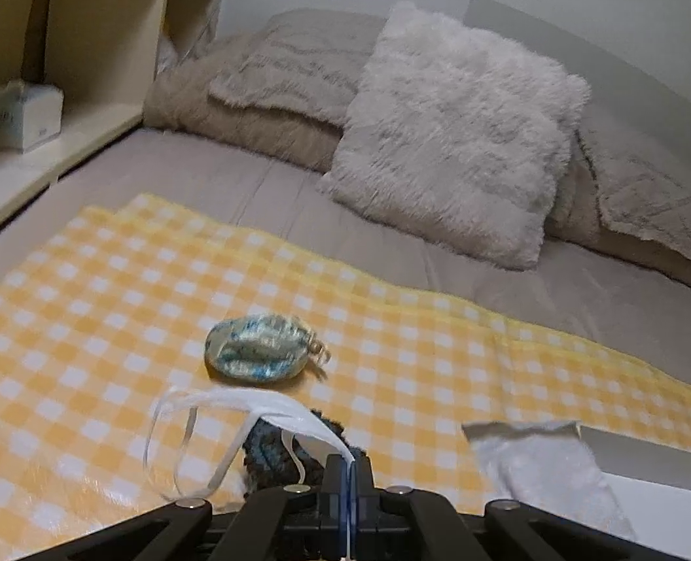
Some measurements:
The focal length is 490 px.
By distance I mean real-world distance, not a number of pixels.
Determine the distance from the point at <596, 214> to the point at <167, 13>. 102.5 cm
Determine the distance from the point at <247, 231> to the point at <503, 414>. 36.0 cm
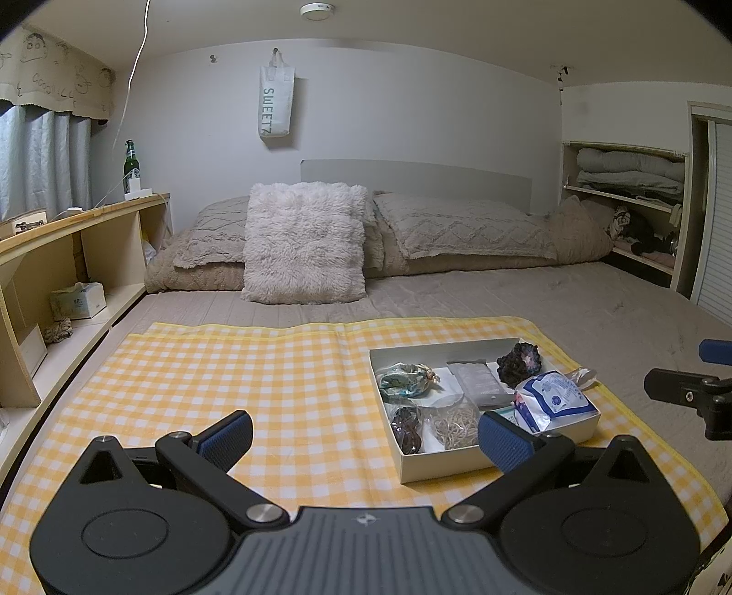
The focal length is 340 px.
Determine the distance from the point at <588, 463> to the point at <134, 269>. 122.1 cm
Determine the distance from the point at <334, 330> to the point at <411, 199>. 75.6 cm
